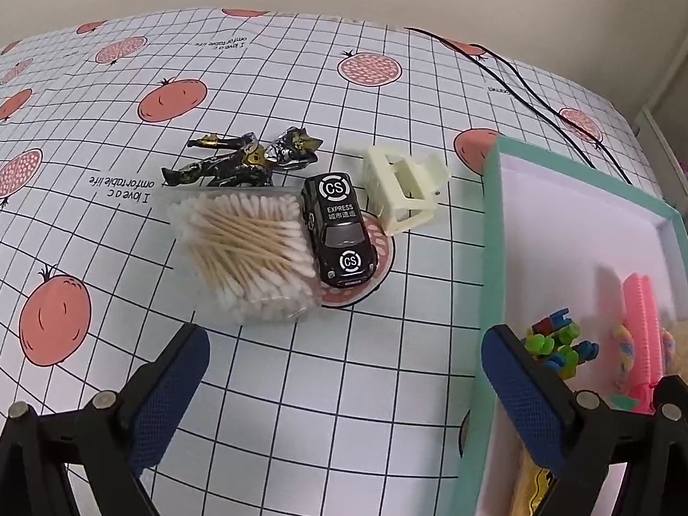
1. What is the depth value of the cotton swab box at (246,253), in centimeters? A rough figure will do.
approx. 17 centimeters
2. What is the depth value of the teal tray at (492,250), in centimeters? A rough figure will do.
approx. 20 centimeters
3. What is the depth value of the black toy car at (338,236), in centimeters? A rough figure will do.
approx. 18 centimeters
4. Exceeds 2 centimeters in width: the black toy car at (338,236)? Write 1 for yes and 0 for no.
1
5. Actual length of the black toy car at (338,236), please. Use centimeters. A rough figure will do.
approx. 7 centimeters
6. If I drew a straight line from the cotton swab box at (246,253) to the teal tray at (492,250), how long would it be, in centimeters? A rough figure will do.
approx. 14 centimeters
